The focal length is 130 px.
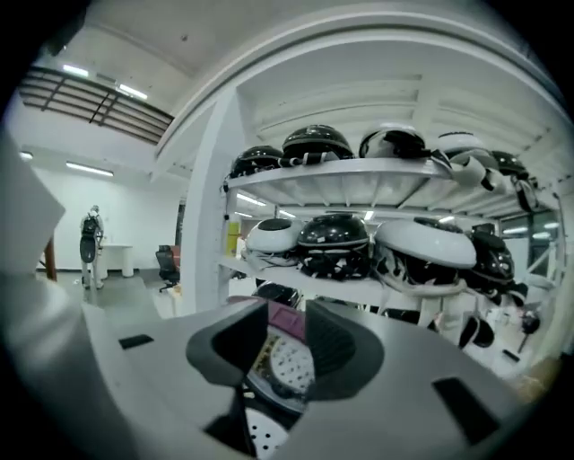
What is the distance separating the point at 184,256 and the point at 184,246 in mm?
59

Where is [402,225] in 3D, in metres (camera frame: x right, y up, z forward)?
(0.393, 0.025, 0.387)

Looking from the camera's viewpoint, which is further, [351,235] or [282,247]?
[282,247]

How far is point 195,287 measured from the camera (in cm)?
62.2

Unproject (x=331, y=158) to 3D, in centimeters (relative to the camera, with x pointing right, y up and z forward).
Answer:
(15.5, 26.4, 43.9)

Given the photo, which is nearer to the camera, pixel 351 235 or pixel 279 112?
pixel 351 235

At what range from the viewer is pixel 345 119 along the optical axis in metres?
1.165

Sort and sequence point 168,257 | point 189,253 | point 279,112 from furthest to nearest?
point 168,257
point 279,112
point 189,253

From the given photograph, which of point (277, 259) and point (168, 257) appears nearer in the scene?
point (277, 259)

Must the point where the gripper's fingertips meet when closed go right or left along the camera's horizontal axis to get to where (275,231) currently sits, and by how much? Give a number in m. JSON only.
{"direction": "left", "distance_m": 0.050}

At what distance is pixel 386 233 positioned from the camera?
46.1 cm

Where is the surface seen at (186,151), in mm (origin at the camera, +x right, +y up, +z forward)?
(-1464, 1159, 1503)

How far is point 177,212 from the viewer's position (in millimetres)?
3288

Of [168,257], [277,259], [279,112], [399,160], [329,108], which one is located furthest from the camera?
[168,257]

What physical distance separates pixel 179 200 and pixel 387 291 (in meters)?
4.854

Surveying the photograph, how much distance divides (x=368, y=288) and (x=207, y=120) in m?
1.766

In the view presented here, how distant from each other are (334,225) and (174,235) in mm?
4458

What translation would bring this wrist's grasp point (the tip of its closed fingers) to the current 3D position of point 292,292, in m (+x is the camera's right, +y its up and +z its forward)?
(0.038, -0.352, 0.762)

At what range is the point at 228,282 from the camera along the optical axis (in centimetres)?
75.7

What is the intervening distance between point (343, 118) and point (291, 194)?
117.1 cm

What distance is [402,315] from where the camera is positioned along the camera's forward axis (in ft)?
1.509

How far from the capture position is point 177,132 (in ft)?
4.112

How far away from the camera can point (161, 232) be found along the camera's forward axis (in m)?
2.945

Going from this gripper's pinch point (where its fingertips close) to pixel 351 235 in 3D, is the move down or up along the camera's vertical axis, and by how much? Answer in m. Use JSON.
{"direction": "up", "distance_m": 0.041}

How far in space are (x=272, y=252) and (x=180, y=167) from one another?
3.219 meters

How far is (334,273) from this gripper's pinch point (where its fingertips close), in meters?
0.379

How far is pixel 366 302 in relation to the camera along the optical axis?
360 millimetres
